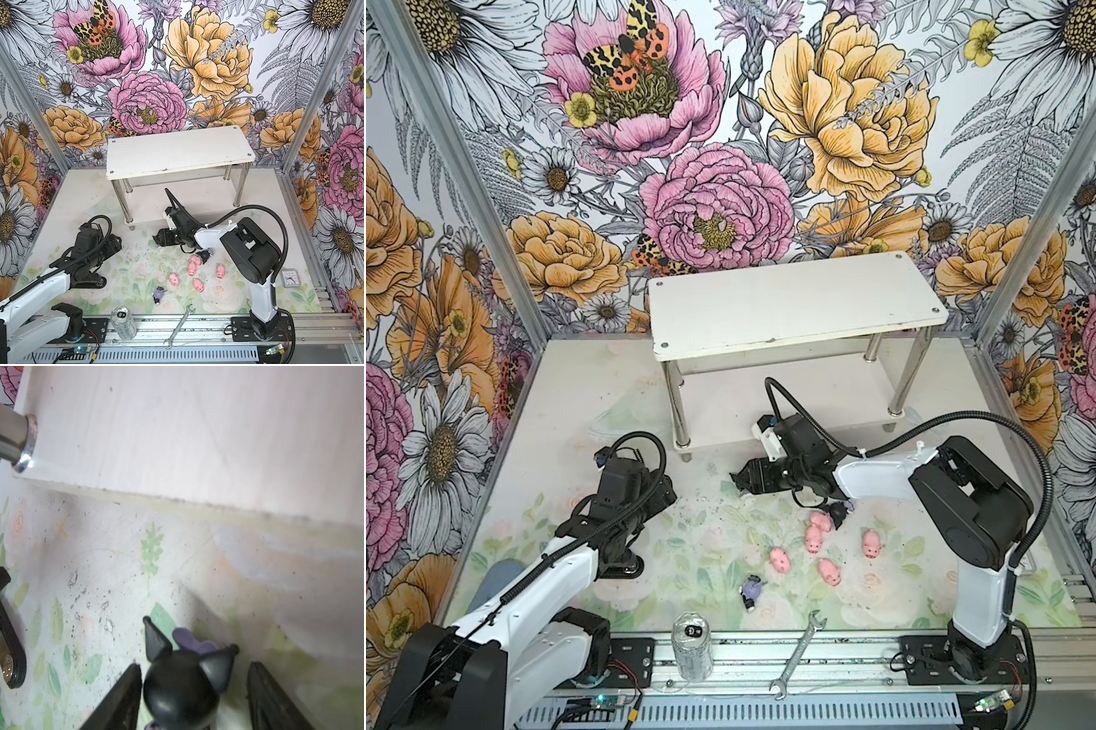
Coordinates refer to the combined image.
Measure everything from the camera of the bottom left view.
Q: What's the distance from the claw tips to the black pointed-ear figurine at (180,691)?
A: 0.4 inches
